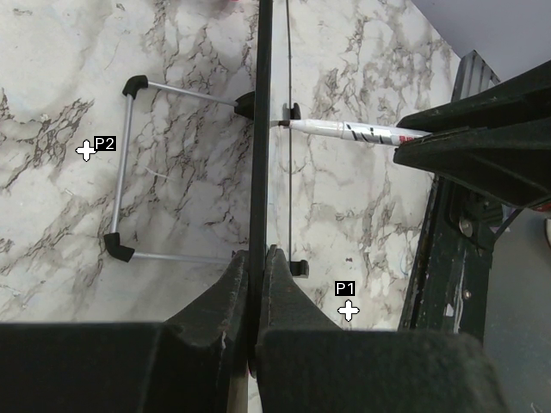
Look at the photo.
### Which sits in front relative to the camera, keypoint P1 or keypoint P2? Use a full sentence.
In this photo, of keypoint P1 and keypoint P2, the one closer to the camera is keypoint P2.

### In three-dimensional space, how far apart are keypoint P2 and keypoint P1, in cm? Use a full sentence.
The Euclidean distance from keypoint P2 to keypoint P1 measures 28.3 centimeters.

